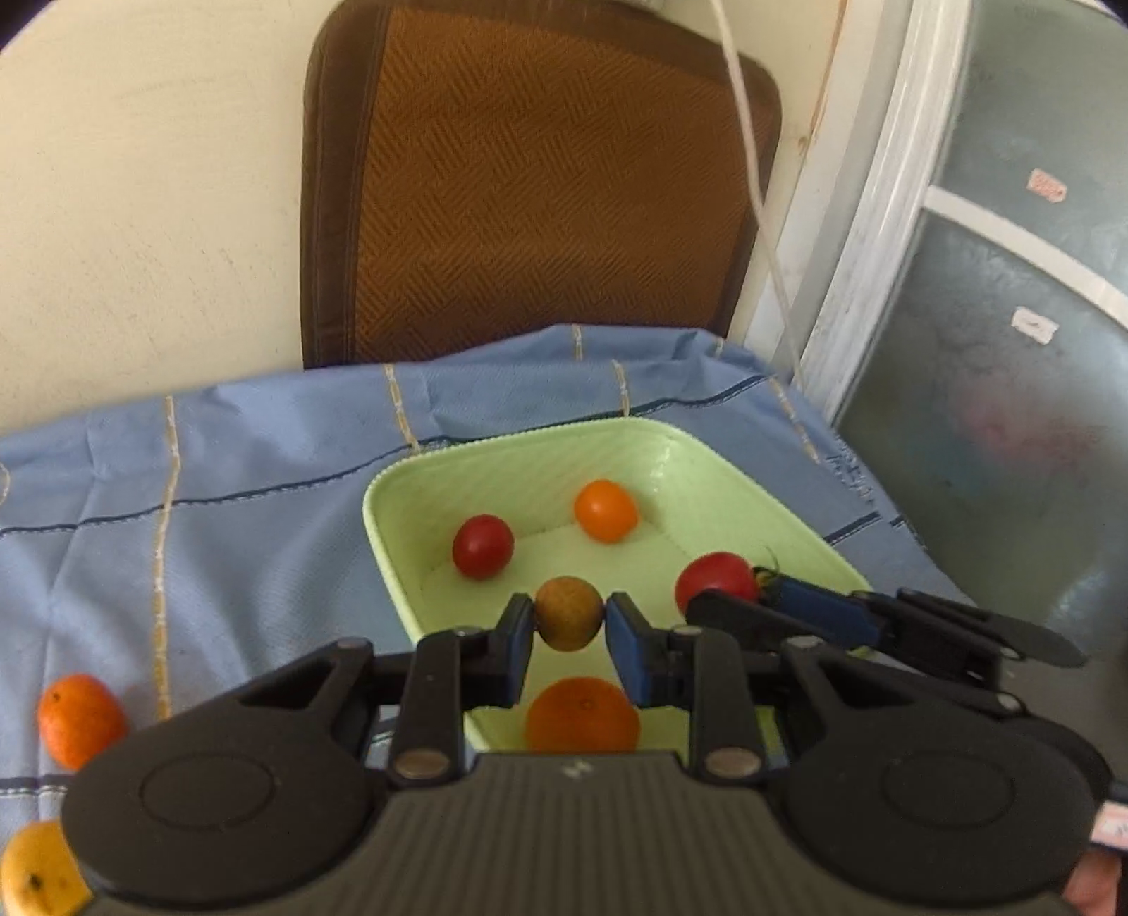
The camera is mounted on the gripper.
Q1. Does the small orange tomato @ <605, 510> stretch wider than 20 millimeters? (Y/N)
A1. Y.

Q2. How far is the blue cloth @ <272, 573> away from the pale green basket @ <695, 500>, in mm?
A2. 215 millimeters.

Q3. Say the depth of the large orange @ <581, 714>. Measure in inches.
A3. 6.2 inches.

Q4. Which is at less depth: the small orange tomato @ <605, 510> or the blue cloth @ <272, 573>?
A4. The blue cloth.

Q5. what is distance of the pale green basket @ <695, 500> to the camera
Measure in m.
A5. 0.273 meters.

